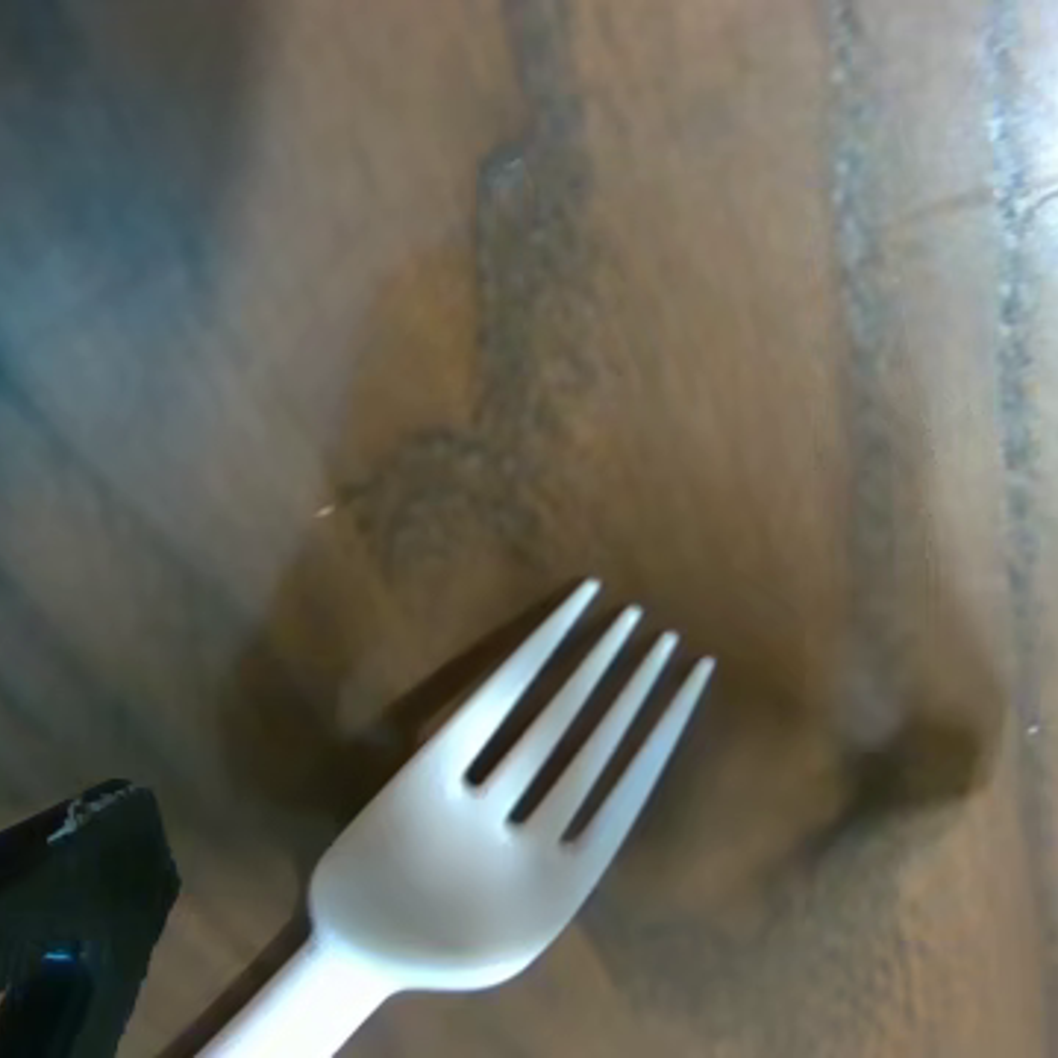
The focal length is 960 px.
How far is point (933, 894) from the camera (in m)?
0.114
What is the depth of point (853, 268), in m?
0.084
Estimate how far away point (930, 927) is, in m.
0.116
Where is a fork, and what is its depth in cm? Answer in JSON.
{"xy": [451, 886], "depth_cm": 10.4}
